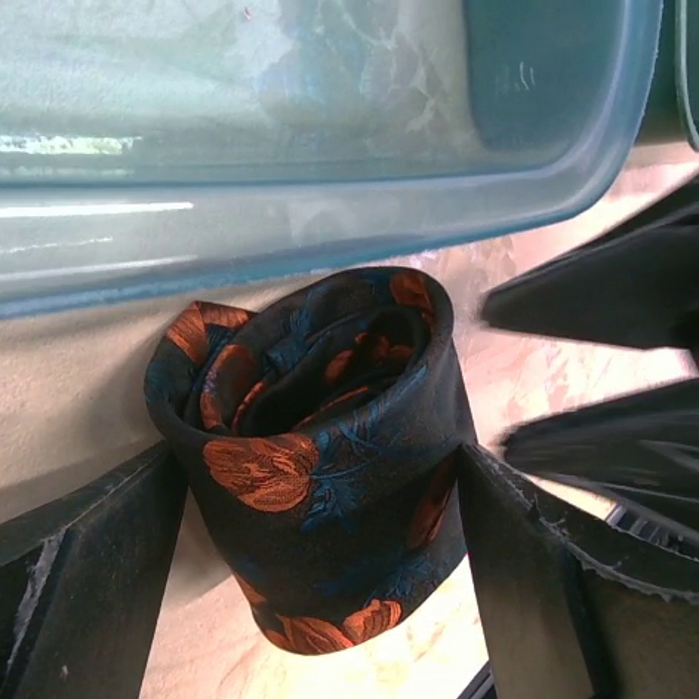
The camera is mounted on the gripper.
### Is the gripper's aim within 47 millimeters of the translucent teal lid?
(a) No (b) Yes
(a)

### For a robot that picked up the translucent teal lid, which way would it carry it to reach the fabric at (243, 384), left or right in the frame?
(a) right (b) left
(a)

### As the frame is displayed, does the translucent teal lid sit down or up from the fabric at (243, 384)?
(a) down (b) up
(b)

